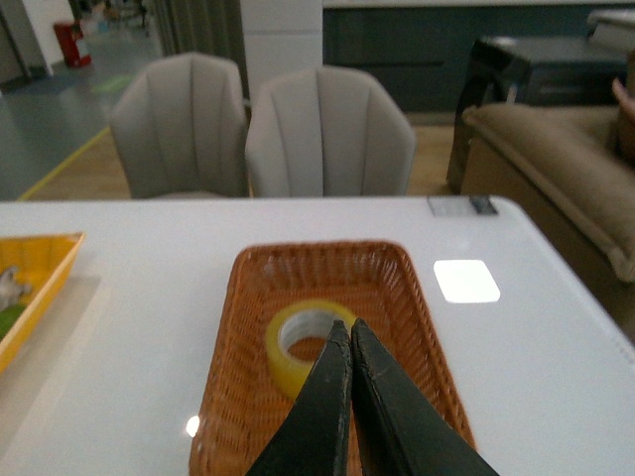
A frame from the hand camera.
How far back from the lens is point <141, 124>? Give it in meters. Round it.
1.31 m

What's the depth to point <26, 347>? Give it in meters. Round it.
0.51 m

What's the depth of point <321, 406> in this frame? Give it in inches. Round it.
3 in

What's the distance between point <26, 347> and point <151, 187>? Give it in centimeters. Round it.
99 cm

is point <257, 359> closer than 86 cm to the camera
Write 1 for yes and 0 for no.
1

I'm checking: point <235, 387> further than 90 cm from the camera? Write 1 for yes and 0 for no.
0

